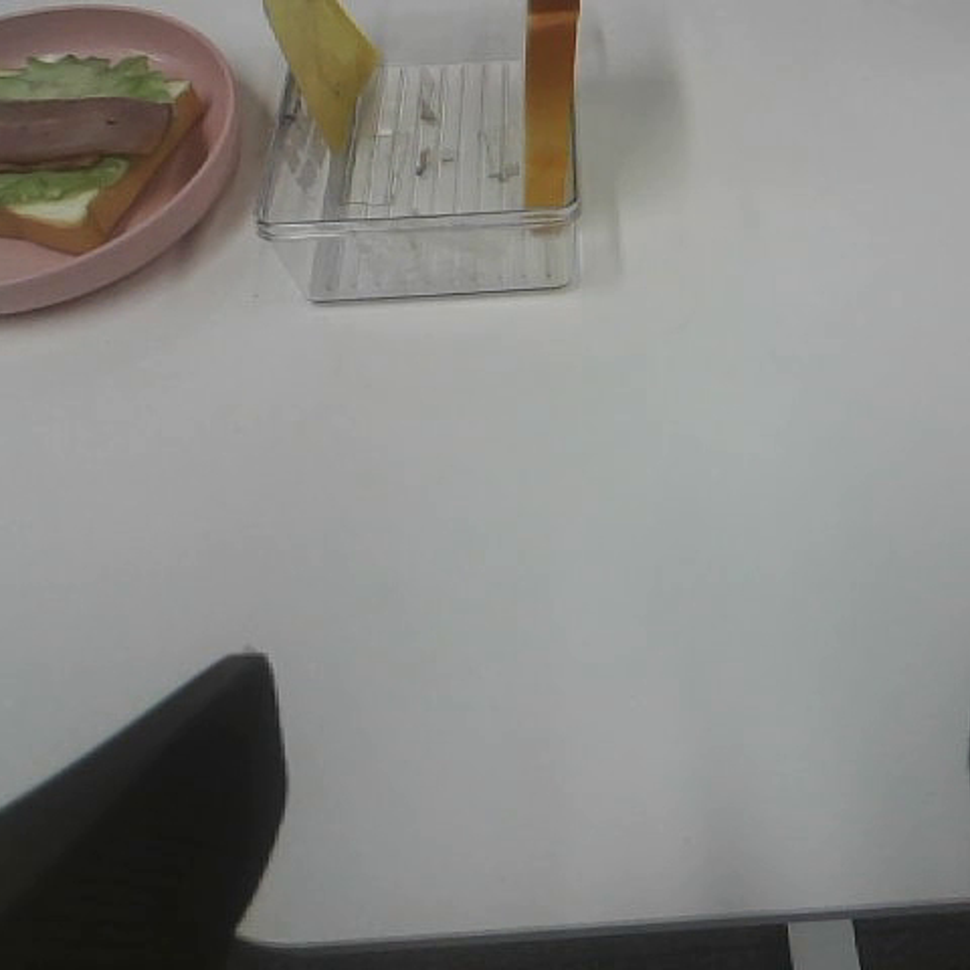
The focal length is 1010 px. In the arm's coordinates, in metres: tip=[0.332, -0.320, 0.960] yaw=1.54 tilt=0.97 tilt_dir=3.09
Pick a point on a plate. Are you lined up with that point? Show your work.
Plate: pixel (15, 273)
Where the gripper would land, going straight down: below the image
Gap right in the image ≈ -0.253 m
Gap up in the image ≈ 0.280 m
Image right, in the arm's axes = (cos(yaw), sin(yaw)) = (cos(1.54), sin(1.54)) = (0.031, 1.000)
Image up, in the arm's axes = (-sin(yaw), cos(yaw)) = (-1.000, 0.031)
Move = gap right × image right + gap up × image up = -0.253 × (0.031, 1.000) + 0.280 × (-1.000, 0.031) = (-0.288, -0.244) m
Goal = tip + move = (0.332, -0.320) + (-0.288, -0.244) = (0.044, -0.564) m
Distance to move = √((-0.288)² + (-0.244)²) = 0.377 m
Lined up (within 0.02 m)? 0.377 ≥ 0.02, so no
